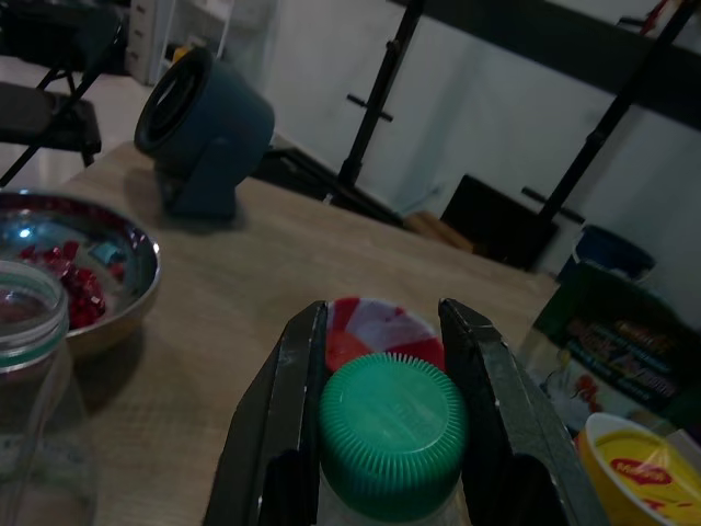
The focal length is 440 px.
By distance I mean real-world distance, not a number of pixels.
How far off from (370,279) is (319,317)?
0.476m

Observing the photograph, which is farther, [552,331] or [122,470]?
[552,331]

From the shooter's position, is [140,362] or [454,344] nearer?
[454,344]

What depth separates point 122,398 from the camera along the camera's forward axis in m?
0.312

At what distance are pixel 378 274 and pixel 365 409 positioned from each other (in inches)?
20.09

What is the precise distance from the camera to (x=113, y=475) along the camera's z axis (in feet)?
0.881

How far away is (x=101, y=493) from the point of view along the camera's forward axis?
0.846 feet

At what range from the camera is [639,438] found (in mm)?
342

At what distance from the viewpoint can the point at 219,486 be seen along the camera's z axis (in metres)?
0.061

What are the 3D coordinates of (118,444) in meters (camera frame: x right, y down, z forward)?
(-0.153, 0.121, 0.285)

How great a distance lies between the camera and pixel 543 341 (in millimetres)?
432

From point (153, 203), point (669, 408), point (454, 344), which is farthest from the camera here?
point (153, 203)

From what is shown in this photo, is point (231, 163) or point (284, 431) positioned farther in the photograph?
point (231, 163)

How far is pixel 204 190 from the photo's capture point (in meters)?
0.507

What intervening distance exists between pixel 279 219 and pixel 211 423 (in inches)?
13.24

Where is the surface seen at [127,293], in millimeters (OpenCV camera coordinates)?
(-177, 25, 345)

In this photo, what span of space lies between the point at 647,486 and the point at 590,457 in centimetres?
6.2

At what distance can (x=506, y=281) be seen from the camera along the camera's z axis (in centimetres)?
72.6

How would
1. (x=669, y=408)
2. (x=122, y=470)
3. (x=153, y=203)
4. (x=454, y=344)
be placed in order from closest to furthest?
(x=454, y=344)
(x=122, y=470)
(x=669, y=408)
(x=153, y=203)

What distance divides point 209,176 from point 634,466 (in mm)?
486

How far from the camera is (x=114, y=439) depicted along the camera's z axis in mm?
286

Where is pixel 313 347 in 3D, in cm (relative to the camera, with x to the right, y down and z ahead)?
(-0.7, 1.6, 8.2)
